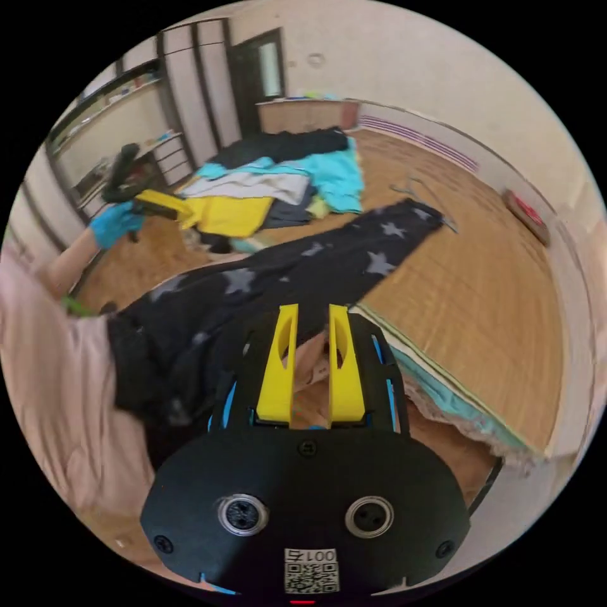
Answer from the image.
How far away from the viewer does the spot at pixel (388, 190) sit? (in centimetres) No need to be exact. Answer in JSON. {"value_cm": 58}
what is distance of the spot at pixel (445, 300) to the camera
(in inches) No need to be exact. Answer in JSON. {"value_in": 14}
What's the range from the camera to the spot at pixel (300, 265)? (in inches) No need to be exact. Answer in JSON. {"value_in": 15}
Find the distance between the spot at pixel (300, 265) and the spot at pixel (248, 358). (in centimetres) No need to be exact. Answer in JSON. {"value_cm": 32}
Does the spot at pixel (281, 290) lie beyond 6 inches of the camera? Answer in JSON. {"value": true}
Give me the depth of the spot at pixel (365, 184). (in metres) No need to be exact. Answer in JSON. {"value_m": 0.59}
